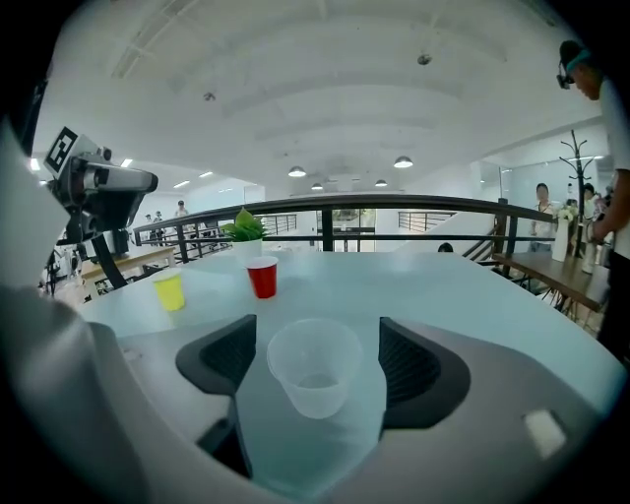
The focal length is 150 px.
Prompt: Which has the larger distance to the camera, the spot at pixel (394, 272) or the spot at pixel (438, 227)?
Response: spot at pixel (438, 227)

Prompt: Which has the larger distance to the camera, the spot at pixel (262, 116) or the spot at pixel (199, 220)?
Response: spot at pixel (262, 116)

Prompt: Which has the larger distance to the camera, the spot at pixel (255, 166) or the spot at pixel (312, 132)?
Response: spot at pixel (255, 166)

Prompt: 6.3 metres: is the spot at pixel (355, 156) farther than that from the camera? Answer yes or no.
Response: no

Prompt: Please determine how far apart the spot at pixel (394, 272) and the spot at pixel (438, 227) are. Report lengths in metres. A rough figure will do. Just the number.
Response: 2.4

Prompt: So how far is the spot at pixel (199, 220) from the spot at pixel (312, 132) in metres? A rough figure will do. Just the number.
Response: 4.4

